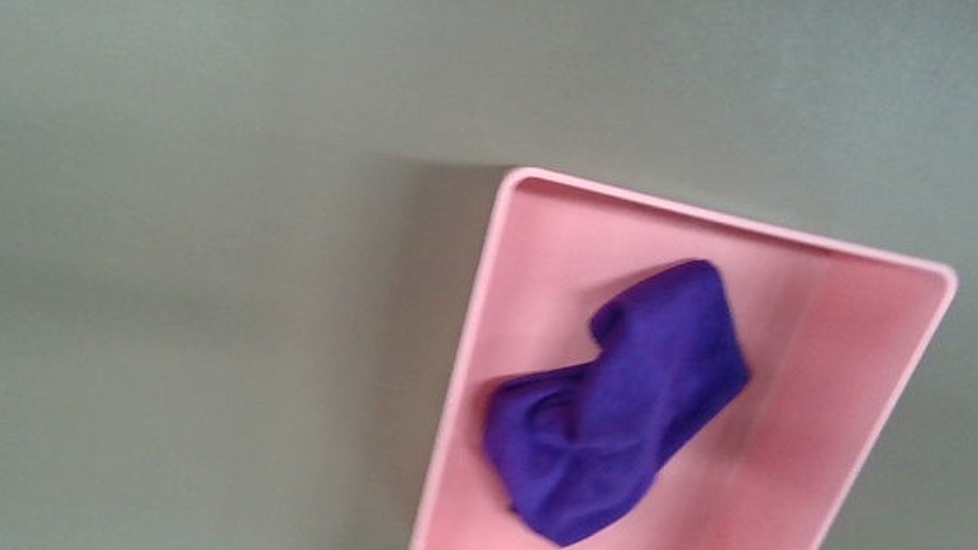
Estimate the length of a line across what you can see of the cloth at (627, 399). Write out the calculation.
Actual size ≈ 19.2 cm
Endpoints: (507, 491), (732, 319)
Apparent size = √((732 - 507)² + (491 - 319)²) = 283 px
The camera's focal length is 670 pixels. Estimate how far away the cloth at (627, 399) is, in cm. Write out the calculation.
Depth = focal length × actual size / apparent size = 670 × 19.2 / 283 = 45.5 cm
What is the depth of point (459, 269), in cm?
44.0
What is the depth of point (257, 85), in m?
0.396
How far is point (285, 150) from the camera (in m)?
0.410
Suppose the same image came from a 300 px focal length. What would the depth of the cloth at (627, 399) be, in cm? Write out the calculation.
Depth = focal length × actual size / apparent size = 300 × 19.2 / 283 = 20.4 cm
